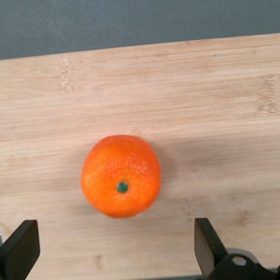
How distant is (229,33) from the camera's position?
0.245 m

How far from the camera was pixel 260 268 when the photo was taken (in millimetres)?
109

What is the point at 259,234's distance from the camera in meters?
0.280

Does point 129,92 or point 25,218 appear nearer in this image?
point 129,92

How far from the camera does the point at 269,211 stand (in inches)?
10.80

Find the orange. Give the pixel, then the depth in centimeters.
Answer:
[121,176], 20.5 centimeters

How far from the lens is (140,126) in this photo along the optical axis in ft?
0.822

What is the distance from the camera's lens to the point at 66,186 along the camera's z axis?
26.3 centimetres

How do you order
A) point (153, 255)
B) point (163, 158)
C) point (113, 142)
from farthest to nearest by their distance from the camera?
1. point (153, 255)
2. point (163, 158)
3. point (113, 142)

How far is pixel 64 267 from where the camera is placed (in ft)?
0.935

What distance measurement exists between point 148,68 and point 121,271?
0.213 m

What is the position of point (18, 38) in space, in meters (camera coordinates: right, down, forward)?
(-0.112, -0.094, 0.241)

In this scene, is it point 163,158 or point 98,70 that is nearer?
point 98,70

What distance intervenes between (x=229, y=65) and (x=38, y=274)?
0.289 m

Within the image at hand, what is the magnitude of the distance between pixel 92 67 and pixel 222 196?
0.581ft

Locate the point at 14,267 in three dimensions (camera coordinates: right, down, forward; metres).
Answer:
(-0.057, 0.058, 0.121)

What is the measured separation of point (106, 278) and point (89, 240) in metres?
0.049

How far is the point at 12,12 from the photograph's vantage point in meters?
0.236
